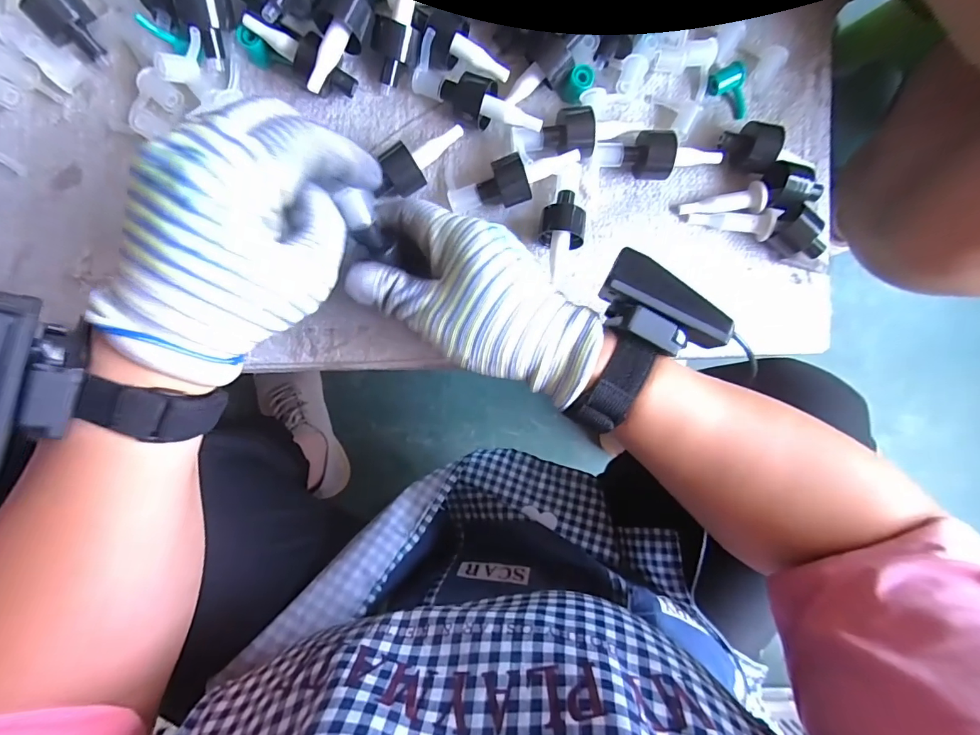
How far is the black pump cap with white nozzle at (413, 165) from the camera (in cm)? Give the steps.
Edge pixels: (377, 159), (463, 134)
Actual size ≈ 6.0 cm
Apparent size = sqrt((463 - 377)^2 + (159 - 134)^2) = 90 px
Focal length ≈ 450 px
Depth = focal length * actual size / apparent size = 450 * 6.0 / 90 = 30.0 cm
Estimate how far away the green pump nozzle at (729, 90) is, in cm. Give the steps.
Edge pixels: (735, 60), (736, 120)
Actual size ≈ 4.2 cm
Apparent size = sqrt((736 - 735)^2 + (120 - 60)^2) = 60 px
Depth = focal length * actual size / apparent size = 450 * 4.2 / 60 = 31.5 cm
